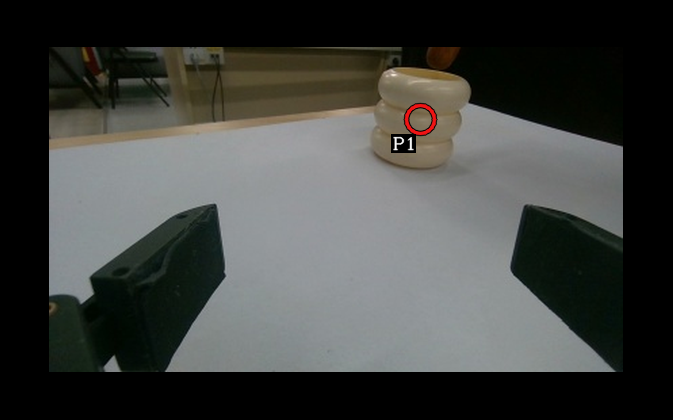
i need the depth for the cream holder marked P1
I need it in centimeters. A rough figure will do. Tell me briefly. 32 centimetres or so.
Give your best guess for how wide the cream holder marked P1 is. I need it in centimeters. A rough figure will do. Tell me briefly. Something like 10 centimetres.
